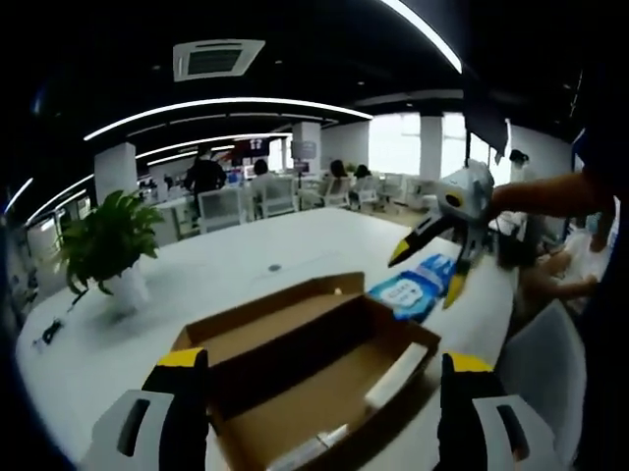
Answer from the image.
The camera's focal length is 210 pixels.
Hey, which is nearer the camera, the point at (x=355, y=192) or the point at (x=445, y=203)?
point at (x=445, y=203)
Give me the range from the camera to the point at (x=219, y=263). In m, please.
0.65
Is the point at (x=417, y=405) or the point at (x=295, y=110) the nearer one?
point at (x=417, y=405)
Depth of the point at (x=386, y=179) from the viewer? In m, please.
4.31
